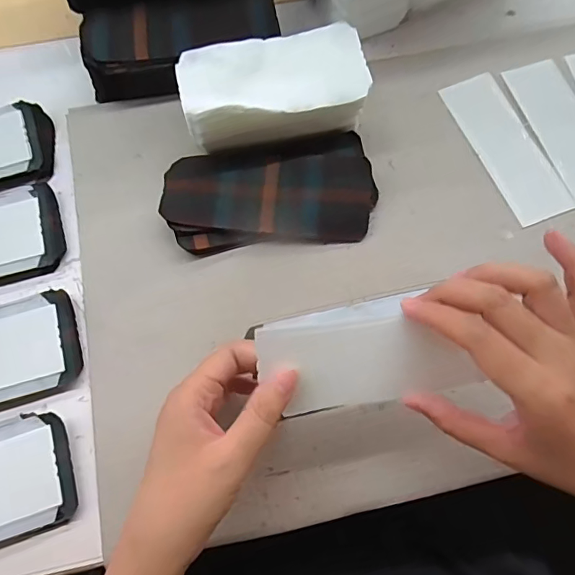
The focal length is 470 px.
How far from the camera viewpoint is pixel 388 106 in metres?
0.420

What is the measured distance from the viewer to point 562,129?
409 mm

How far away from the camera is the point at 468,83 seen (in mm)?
423

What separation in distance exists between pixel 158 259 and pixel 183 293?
0.112 ft

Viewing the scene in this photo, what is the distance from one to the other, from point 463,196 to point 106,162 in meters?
0.305

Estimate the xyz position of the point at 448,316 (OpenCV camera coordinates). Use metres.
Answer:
(0.088, 0.016, 0.257)

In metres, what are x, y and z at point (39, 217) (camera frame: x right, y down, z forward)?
(-0.201, -0.057, 0.374)

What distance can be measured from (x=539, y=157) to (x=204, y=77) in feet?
0.944

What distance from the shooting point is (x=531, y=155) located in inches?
15.84

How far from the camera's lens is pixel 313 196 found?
37.7 centimetres

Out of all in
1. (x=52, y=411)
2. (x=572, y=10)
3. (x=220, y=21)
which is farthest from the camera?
(x=572, y=10)

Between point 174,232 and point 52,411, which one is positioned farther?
point 174,232

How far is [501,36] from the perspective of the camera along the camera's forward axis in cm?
44.6

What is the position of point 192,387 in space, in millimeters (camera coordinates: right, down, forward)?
(-53, 56, 260)

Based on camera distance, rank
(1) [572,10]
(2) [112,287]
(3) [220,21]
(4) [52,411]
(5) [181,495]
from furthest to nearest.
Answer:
(1) [572,10] → (3) [220,21] → (2) [112,287] → (4) [52,411] → (5) [181,495]

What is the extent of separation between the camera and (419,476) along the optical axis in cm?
31.8

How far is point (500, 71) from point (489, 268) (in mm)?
263

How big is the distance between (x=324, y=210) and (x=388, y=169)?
7.3cm

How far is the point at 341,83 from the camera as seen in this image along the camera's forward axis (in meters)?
0.360

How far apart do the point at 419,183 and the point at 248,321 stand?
18.5cm

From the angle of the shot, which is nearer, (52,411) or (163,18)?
(52,411)

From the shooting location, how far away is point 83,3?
1.361ft

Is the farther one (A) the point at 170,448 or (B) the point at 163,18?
(B) the point at 163,18
